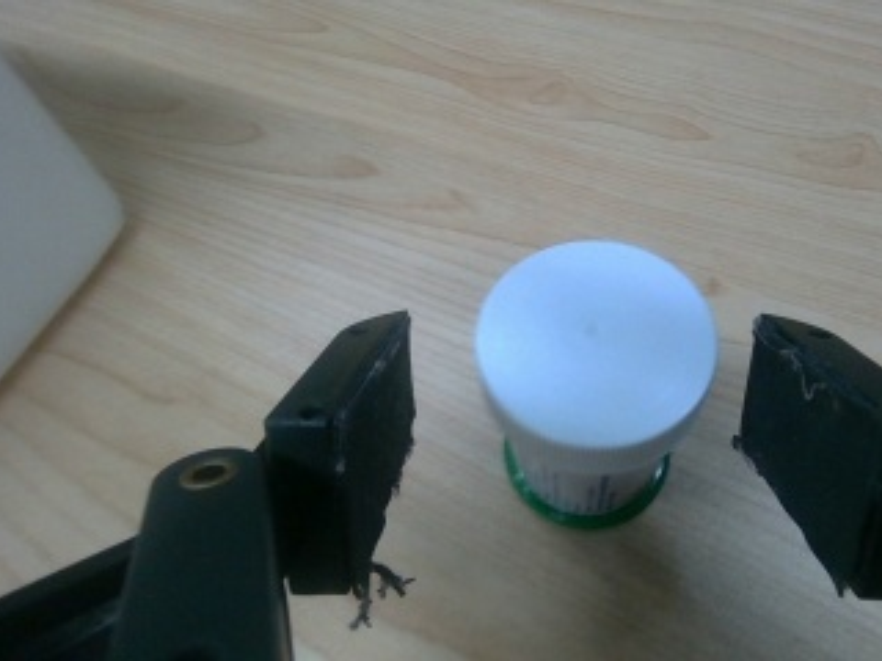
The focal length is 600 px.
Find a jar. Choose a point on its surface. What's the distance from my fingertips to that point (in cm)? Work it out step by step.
Where the fingertips would meet: at (566, 376), depth: about 11.2 cm
Jar: at (591, 378), depth: about 9.5 cm
Ahead = object depth - fingertip depth = 9.5 - 11.2 = -1.7 cm
Right of the fingertips: about 0.3 cm
Down from the fingertips: about -0.1 cm
Distance = sqrt(ahead^2 + right^2 + down^2) = sqrt((-1.7)^2 + 0.3^2 + (-0.1)^2) = 1.7 cm
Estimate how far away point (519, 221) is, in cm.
18.4
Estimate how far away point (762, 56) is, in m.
0.217
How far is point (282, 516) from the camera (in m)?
0.069
